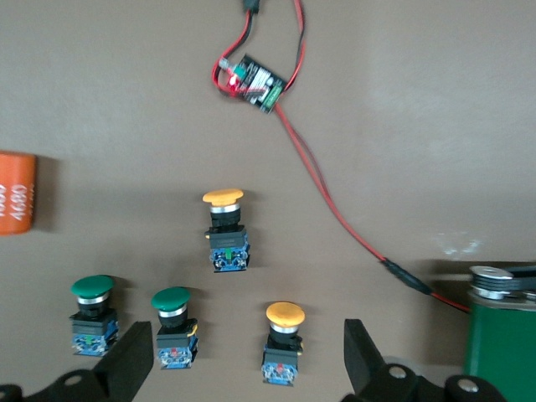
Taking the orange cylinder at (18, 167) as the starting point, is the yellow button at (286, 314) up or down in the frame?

down

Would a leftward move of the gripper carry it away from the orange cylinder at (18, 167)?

no

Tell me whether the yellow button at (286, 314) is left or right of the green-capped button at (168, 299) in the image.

right

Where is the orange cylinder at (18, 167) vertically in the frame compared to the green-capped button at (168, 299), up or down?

up

